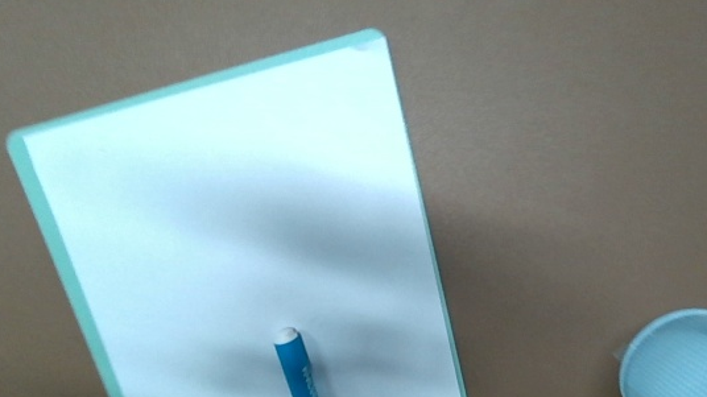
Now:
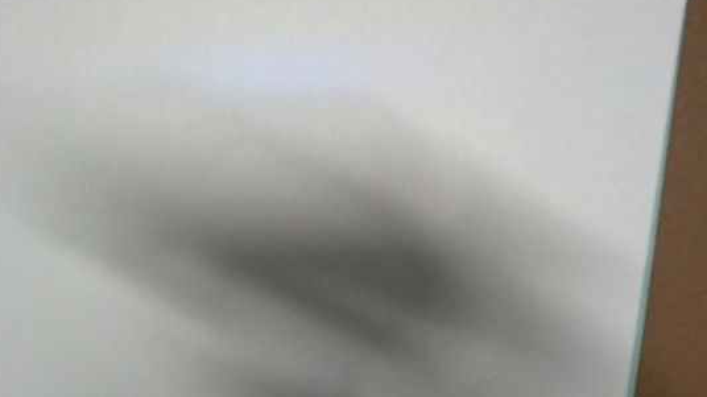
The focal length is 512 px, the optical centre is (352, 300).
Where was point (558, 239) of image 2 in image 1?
[374, 202]
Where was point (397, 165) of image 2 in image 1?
[287, 188]
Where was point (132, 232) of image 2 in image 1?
[173, 252]
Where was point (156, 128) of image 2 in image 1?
[172, 200]
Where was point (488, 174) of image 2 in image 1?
[331, 181]
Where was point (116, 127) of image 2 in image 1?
[153, 205]
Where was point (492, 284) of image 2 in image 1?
[350, 232]
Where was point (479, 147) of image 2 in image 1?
[323, 169]
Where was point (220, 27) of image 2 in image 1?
[189, 147]
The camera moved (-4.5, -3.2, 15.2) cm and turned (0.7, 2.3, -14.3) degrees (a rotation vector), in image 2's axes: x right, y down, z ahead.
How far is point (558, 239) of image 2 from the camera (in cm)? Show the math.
In image 1: (374, 202)
Lens distortion: small
Corrected for the turn = (374, 202) rotated by (-0.7, -2.3, 14.3) degrees = (376, 214)
Disparity in x = 376 - 558 = -182 px
Pixels from centre = 376 - 352 = 24 px
Depth = (focal length · move right - pixels from centre · move ahead) / disparity = (512 · (-4.5) - 24 · 15.2) / (-182) = (-2304 - 364.8) / (-182) = -2668.8 / (-182) = 14.7 cm
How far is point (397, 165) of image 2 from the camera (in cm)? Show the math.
In image 1: (287, 188)
Lens distortion: small
Corrected for the turn = (287, 188) rotated by (-0.7, -2.3, 14.3) degrees = (295, 179)
Disparity in x = 295 - 397 = -102 px
Pixels from centre = 295 - 352 = -57 px
Depth = (focal length · move right - pixels from centre · move ahead) / disparity = (512 · (-4.5) - (-57) · 15.2) / (-102) = (-2304 - (-866.4)) / (-102) = -1437.6 / (-102) = 14.1 cm
